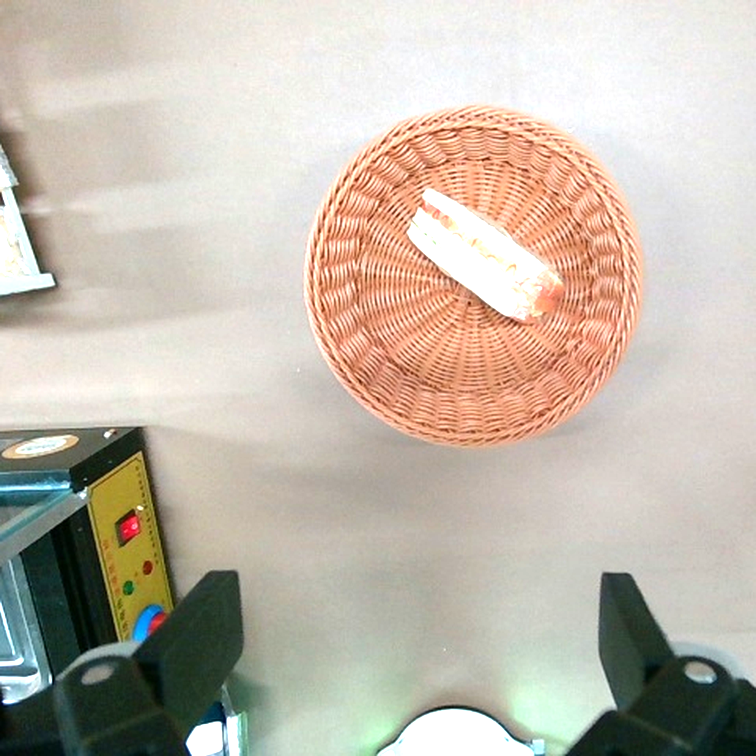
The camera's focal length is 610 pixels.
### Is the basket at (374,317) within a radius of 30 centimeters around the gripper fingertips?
no

